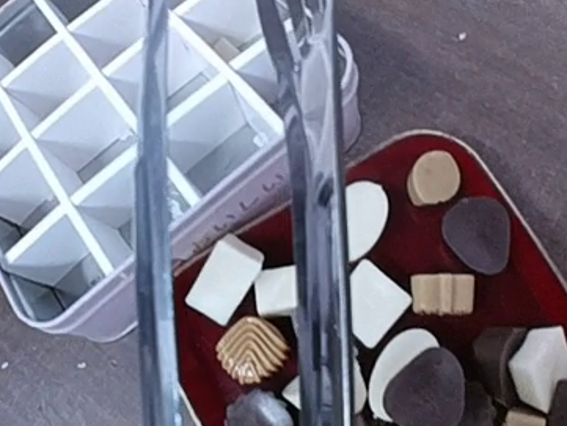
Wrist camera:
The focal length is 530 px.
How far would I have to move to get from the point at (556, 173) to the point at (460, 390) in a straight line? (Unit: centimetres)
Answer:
12.5 centimeters.
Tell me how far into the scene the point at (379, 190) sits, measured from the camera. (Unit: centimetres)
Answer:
23.5 centimeters.
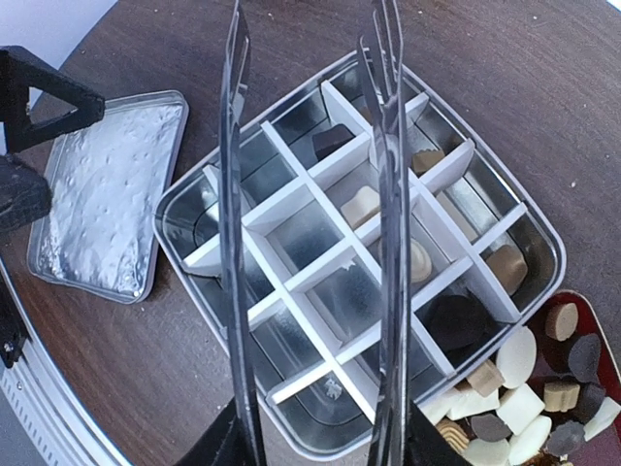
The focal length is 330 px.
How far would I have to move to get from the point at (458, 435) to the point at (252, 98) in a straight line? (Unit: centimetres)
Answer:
29.0 centimeters.
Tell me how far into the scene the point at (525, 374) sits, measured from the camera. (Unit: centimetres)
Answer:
16.5 centimeters.
